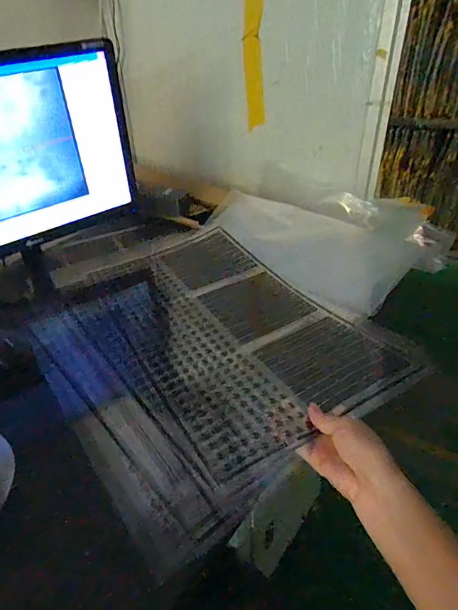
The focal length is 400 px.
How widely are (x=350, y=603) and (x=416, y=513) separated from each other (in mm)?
114

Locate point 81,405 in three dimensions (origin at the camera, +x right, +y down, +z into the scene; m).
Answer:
(-0.194, 0.132, 0.513)

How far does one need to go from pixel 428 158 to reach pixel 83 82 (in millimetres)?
2237

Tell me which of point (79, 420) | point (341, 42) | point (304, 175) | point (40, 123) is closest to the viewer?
point (79, 420)

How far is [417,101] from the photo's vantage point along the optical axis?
88.55 inches

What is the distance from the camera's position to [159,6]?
3.289 ft

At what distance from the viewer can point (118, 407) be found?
0.506m

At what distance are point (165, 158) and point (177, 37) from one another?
311 millimetres

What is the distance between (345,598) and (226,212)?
748 millimetres

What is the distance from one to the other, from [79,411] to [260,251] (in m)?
0.537

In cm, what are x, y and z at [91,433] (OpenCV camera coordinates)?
(-16.8, 15.7, 47.7)

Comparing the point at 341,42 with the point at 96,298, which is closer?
the point at 96,298

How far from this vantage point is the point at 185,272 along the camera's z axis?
0.799 m

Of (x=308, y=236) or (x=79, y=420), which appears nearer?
(x=79, y=420)

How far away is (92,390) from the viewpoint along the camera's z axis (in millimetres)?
532

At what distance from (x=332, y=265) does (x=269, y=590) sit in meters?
0.609

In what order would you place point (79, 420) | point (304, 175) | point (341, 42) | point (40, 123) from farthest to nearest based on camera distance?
1. point (304, 175)
2. point (341, 42)
3. point (40, 123)
4. point (79, 420)

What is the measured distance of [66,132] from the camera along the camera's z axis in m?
0.683

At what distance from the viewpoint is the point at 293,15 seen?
0.841m

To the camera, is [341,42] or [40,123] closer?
[40,123]

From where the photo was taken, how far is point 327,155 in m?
0.940

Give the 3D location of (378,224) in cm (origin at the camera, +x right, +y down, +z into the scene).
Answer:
(34.0, -18.3, 93.7)

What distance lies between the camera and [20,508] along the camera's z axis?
419 mm
